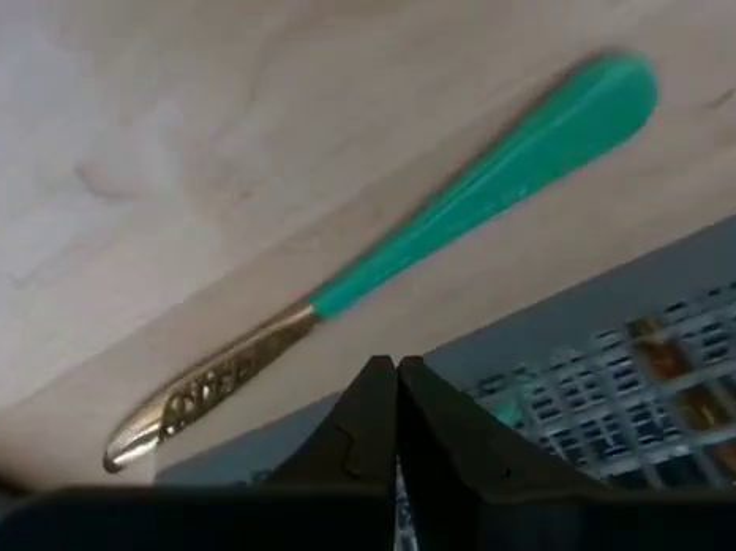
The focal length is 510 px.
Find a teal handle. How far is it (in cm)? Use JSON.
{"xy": [596, 109], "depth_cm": 12.1}
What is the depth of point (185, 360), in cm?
17.4
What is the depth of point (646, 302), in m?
0.148
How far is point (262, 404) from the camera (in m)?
0.195
